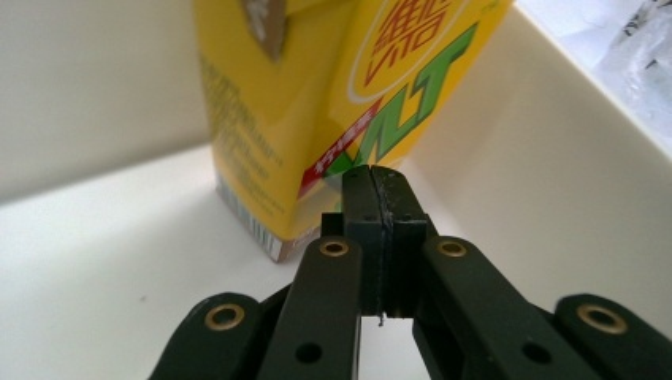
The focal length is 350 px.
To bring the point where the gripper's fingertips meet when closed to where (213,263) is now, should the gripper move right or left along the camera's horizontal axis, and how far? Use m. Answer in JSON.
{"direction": "left", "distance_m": 0.056}

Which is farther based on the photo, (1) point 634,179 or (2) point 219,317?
(1) point 634,179

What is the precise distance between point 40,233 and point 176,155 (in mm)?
54

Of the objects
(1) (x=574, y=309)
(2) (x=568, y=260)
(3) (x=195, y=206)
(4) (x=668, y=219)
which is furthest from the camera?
(3) (x=195, y=206)

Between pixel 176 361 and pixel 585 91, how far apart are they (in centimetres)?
11.6

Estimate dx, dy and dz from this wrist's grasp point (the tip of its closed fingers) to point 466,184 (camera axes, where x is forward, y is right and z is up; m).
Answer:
(0.032, 0.045, 0.004)

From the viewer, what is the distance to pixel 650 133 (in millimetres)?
88

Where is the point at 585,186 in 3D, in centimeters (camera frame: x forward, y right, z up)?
(10.3, 7.5, 0.1)

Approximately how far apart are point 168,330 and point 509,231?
13.0 cm

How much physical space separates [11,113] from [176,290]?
7.4 cm

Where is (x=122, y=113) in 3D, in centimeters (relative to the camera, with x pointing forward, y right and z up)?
(12.2, -7.6, 2.7)

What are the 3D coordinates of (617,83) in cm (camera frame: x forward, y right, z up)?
(18.3, 15.1, 5.7)

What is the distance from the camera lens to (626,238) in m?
0.10

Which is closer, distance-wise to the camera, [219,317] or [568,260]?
[219,317]

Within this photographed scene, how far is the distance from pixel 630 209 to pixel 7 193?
0.663 ft

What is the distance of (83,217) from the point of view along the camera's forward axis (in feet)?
0.42

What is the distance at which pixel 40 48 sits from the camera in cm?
9.3

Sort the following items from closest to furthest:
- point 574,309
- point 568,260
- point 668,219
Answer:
point 574,309, point 668,219, point 568,260

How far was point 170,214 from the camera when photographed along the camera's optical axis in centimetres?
13.5

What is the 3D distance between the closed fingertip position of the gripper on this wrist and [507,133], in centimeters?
5.5

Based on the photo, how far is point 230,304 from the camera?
2.34 inches

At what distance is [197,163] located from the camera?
147 millimetres

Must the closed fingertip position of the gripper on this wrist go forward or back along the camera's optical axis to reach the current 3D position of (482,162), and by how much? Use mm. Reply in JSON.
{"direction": "forward", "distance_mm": 21}

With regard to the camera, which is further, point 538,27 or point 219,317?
point 538,27

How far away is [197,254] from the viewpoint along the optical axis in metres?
0.13

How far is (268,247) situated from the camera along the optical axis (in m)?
0.13

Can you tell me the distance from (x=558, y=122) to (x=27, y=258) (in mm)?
181
